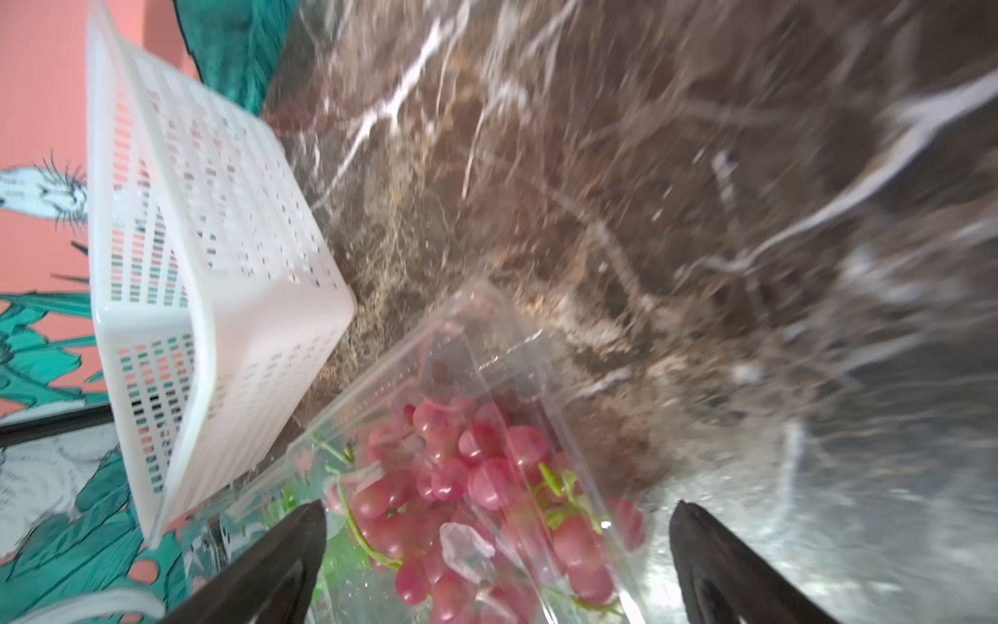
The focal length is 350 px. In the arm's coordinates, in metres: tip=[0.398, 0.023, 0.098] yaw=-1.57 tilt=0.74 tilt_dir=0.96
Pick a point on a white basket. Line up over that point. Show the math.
White basket: at (220, 293)
Spot straight below the gripper: (602, 431)
Gap right in the picture ~ -0.148 m
Gap up in the picture ~ 0.057 m
Picture right, in the arm's axes = (cos(yaw), sin(yaw)) = (cos(-1.57), sin(-1.57)) = (0.001, -1.000)
Picture up, in the arm's axes = (-sin(yaw), cos(yaw)) = (1.000, 0.001)
Move = gap right * picture right + gap up * picture up = -0.148 * (0.001, -1.000) + 0.057 * (1.000, 0.001) = (0.057, 0.148) m
New position = tip + move = (0.398, 0.023) + (0.057, 0.148) = (0.455, 0.171) m
Distance to move = sqrt(0.057**2 + 0.148**2) = 0.159 m
Lined up to begin with (within 0.02 m)? 0.159 >= 0.02, so no
